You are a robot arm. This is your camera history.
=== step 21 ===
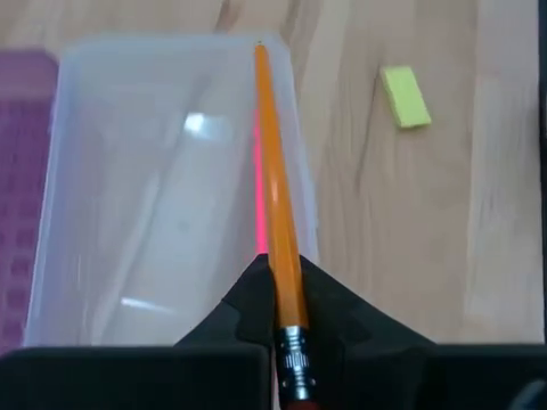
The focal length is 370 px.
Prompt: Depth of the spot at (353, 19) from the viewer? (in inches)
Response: 11.0 inches

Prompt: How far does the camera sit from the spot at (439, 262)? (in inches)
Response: 8.7 inches

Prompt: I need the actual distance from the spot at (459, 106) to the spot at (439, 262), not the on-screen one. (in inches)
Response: 4.5 inches

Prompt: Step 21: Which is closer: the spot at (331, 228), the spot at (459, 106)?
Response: the spot at (331, 228)

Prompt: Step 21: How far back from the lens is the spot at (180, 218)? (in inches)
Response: 8.3 inches

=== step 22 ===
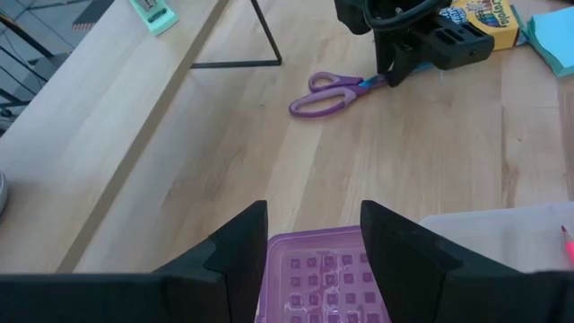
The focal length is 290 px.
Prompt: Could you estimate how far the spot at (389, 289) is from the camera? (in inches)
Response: 3.3 inches

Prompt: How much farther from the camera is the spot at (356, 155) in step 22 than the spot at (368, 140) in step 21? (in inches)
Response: 3.3 inches

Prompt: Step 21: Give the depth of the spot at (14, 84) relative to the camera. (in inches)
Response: 9.0 inches

